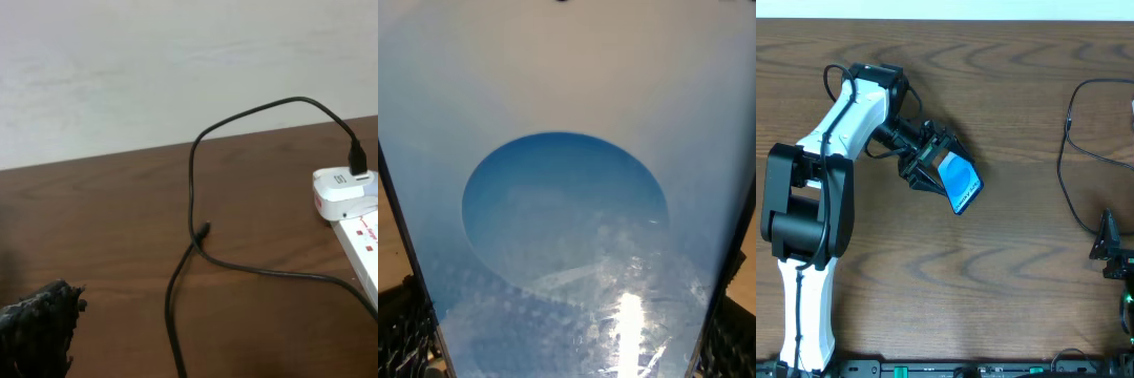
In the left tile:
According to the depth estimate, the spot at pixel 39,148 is 25.0 inches from the camera.
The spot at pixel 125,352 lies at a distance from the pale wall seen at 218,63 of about 16.8 inches.
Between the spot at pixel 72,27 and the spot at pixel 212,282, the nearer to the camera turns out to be the spot at pixel 212,282.
